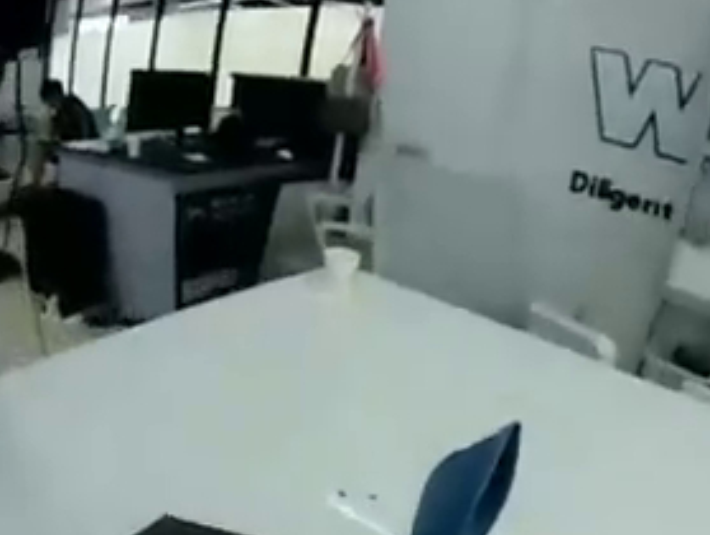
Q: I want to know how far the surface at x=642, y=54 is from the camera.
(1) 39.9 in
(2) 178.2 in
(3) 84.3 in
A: 3
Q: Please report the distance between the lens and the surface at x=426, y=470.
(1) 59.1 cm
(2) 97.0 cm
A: 1
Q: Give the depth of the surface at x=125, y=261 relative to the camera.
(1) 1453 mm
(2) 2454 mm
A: 2
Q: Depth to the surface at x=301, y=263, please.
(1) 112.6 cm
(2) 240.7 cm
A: 2
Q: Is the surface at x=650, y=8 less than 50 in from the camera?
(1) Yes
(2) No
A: 2
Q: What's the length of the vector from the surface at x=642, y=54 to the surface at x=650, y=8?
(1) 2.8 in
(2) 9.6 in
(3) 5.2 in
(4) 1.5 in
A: 2
